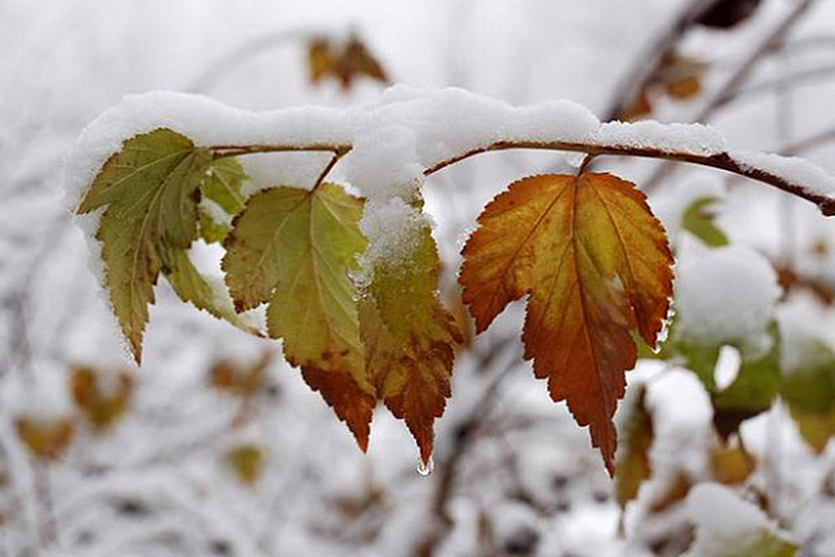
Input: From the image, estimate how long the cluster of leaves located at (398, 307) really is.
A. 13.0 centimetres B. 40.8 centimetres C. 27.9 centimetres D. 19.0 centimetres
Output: A
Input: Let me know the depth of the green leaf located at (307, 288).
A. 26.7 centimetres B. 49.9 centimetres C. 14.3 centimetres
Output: A
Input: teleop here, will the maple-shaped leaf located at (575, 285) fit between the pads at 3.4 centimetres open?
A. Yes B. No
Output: B
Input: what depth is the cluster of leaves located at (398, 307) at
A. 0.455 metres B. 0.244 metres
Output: B
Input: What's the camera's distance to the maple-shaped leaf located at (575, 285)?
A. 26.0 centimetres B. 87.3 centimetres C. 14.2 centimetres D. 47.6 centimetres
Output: A
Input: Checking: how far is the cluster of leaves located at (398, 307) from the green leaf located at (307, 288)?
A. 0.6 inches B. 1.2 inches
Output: B
